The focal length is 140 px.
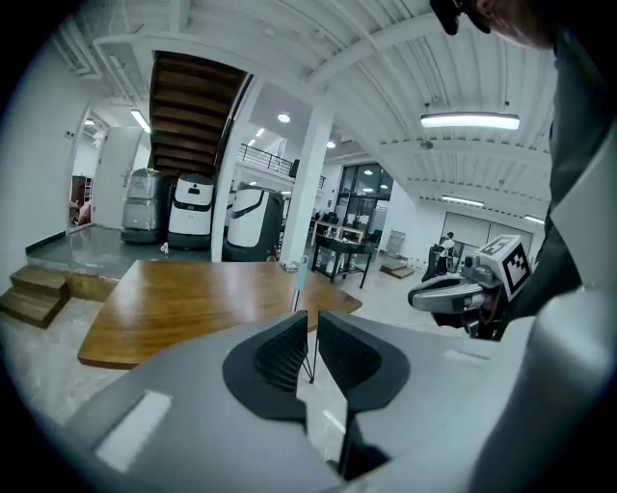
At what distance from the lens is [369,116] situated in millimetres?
1736

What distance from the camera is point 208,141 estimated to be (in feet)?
5.976

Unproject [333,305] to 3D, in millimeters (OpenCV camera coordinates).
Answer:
(97, 279, 592)

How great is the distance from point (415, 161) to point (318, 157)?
2396 millimetres

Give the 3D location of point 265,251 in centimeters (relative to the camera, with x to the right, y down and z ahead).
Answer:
(-62.4, 14.5, 195.3)

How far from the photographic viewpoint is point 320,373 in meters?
0.864

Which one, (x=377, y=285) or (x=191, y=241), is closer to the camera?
(x=191, y=241)

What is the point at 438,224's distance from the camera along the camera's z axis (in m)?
3.979

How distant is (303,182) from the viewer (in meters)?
1.629

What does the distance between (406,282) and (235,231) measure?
4043mm

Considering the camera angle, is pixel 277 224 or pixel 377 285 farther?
pixel 377 285

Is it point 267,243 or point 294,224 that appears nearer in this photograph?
point 294,224

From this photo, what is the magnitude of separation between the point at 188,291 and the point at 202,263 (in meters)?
0.280

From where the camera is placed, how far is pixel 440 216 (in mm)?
3908

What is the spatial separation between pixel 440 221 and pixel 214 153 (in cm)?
639.8

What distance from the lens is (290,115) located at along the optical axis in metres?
4.229

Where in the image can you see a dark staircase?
(192, 105)

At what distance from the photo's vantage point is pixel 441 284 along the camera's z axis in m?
0.191
